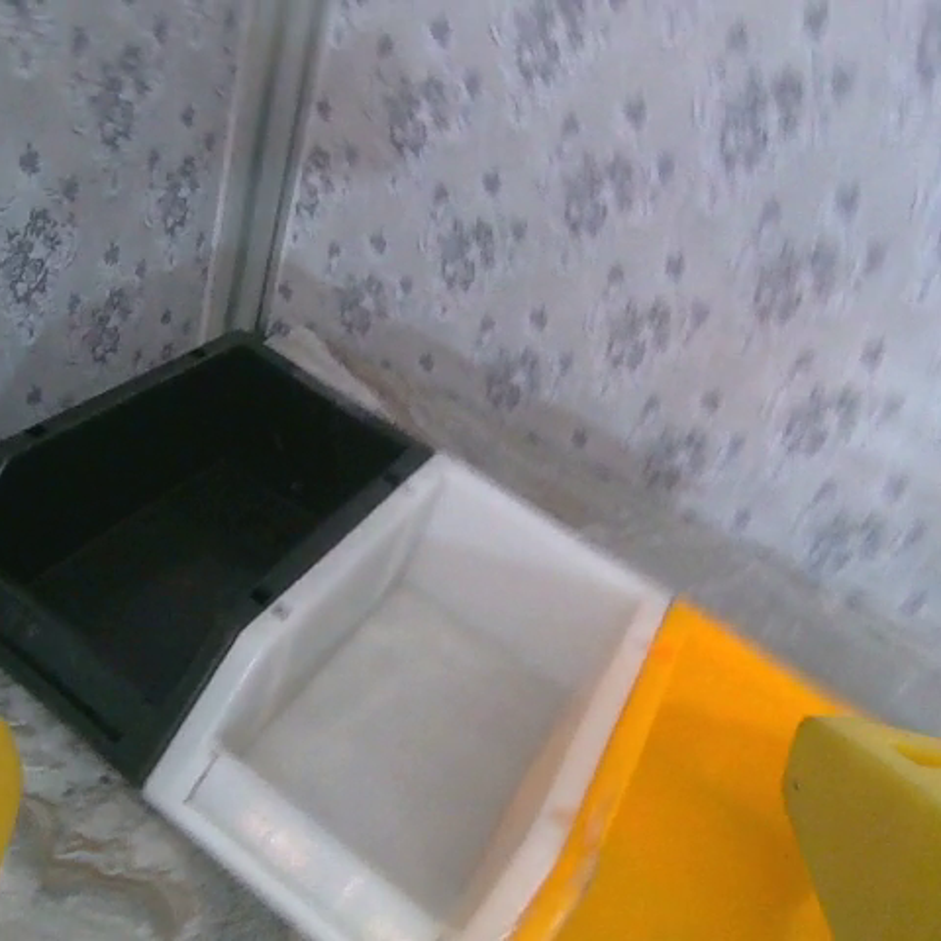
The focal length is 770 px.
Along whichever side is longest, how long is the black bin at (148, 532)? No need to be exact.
It's 18 cm long.
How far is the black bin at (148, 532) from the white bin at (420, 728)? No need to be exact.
It's about 16 cm.
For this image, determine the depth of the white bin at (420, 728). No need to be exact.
The depth is 34 cm.
